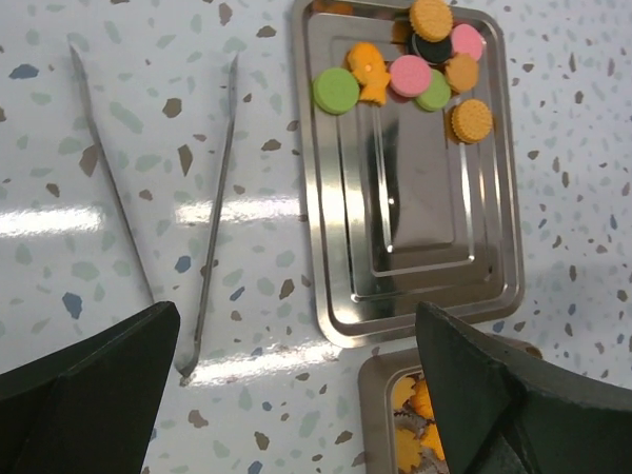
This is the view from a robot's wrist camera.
Q1. Which lies at the greater depth: the cookies located at (411, 75) or the counter located at (37, 112)? Answer in JSON.
A1. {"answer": "cookies"}

Q2. Please estimate how far the counter located at (37, 112) lies from the tray located at (415, 260). Report lengths in centimeters. Answer in JSON.
A2. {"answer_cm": 36.3}

Q3. How far does the spot at (249, 401) lie from the point of view of this shot? Report lengths in centimeters. Answer in JSON.
A3. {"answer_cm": 36.7}

Q4. Can you tell how far the spot at (494, 174) is from the camera? Report lengths in centimeters. Answer in JSON.
A4. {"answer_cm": 47.5}

Q5. Is the tray located at (415, 260) nearer the camera than the spot at (28, 180), or is it the reverse? Answer in JSON.
A5. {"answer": "spot at (28, 180)"}

Q6. the depth at the spot at (628, 58)? Report lengths in centimeters. Answer in JSON.
A6. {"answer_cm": 56.7}

